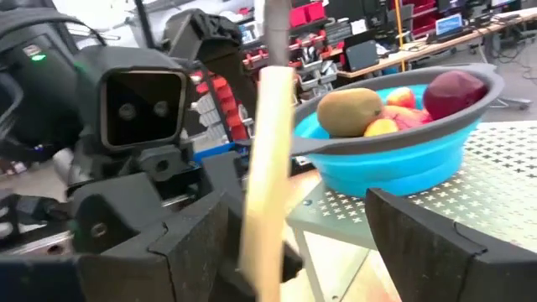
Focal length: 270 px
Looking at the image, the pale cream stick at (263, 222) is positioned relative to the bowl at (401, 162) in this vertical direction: down.
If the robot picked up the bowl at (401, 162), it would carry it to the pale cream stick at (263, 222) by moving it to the left in the frame.
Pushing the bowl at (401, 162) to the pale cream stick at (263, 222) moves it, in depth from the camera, closer
